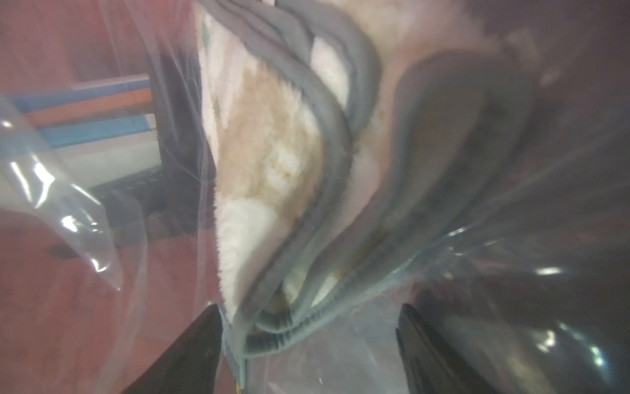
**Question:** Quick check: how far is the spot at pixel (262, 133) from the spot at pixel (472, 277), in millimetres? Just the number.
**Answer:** 90

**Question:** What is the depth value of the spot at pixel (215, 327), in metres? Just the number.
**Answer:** 0.083

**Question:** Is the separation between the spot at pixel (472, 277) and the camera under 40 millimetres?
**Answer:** No

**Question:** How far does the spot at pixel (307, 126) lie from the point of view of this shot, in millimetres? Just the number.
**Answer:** 77

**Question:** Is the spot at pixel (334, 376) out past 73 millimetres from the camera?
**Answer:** Yes

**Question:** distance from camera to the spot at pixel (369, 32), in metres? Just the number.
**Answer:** 0.065

